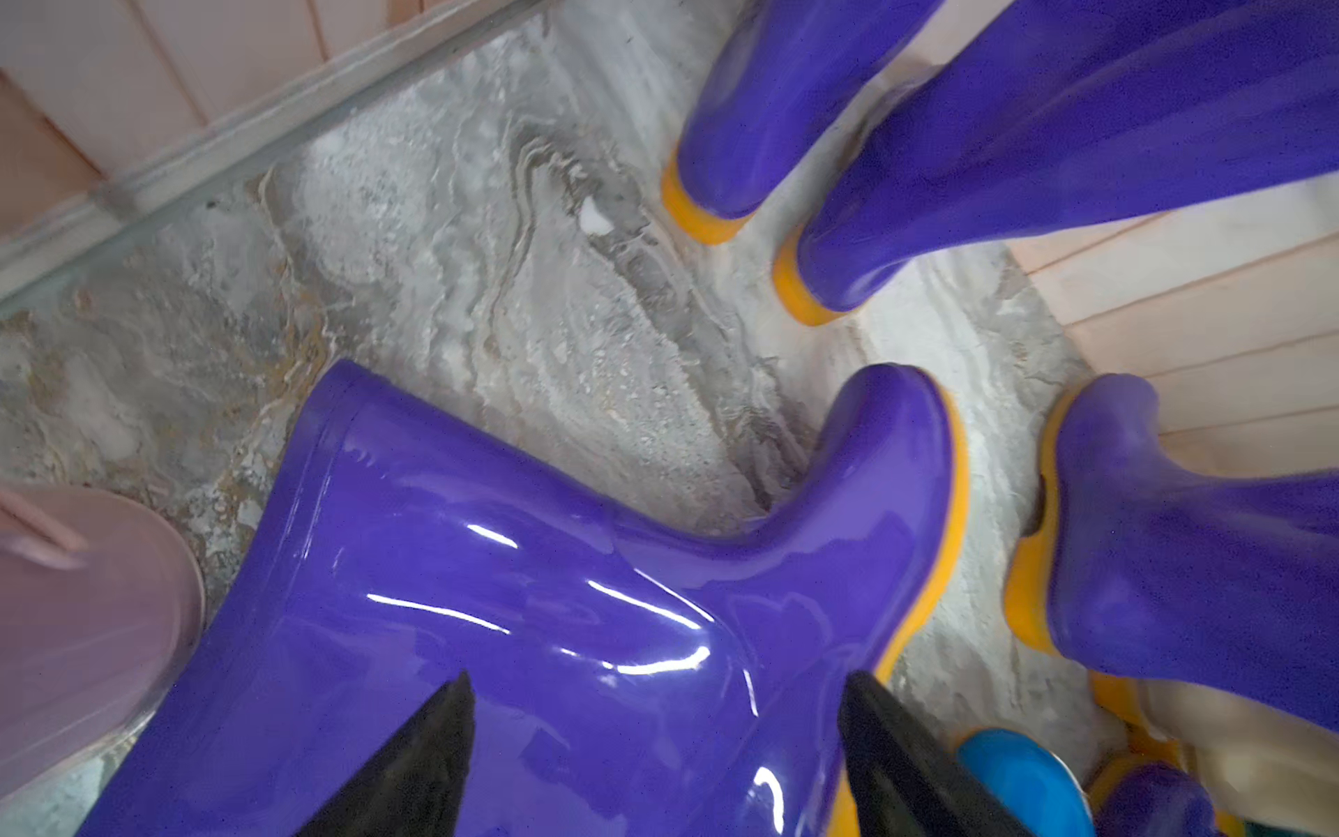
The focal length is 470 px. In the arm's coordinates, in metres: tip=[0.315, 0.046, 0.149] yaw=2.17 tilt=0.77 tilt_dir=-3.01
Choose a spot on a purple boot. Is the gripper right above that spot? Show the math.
Purple boot: at (508, 579)
Spot straight below the gripper: (557, 614)
Gap right in the picture ≈ -0.019 m
Gap up in the picture ≈ 0.013 m
Picture right, in the arm's axes = (cos(yaw), sin(yaw)) = (cos(2.17), sin(2.17)) = (-0.564, 0.826)
Picture up, in the arm's axes = (-sin(yaw), cos(yaw)) = (-0.826, -0.564)
Move = gap right · picture right + gap up · picture up = -0.019 · (-0.564, 0.826) + 0.013 · (-0.826, -0.564) = (0.000, -0.023) m
Target = tip + move = (0.315, 0.046) + (0.000, -0.023) = (0.315, 0.023) m
Distance to move = √(0.000² + (-0.023)²) = 0.023 m
Lined up (within 0.02 m)? 0.023 ≥ 0.02, so no
